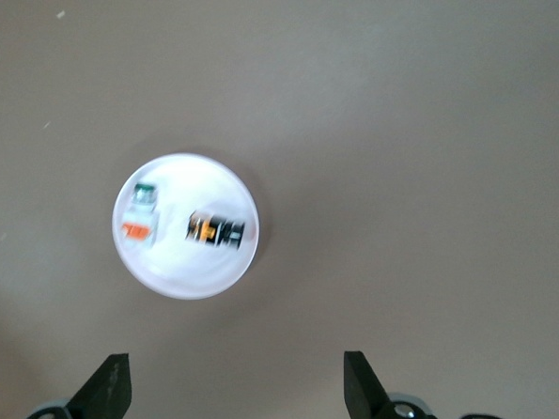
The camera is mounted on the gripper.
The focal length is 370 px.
Please say whether the switch at pixel <216, 230> lies to the right of the robot's hand. Answer yes or no. no
What's the approach distance from the fingertips to the switch at pixel <216, 230>? In inches, please. Round it. Number only. 11
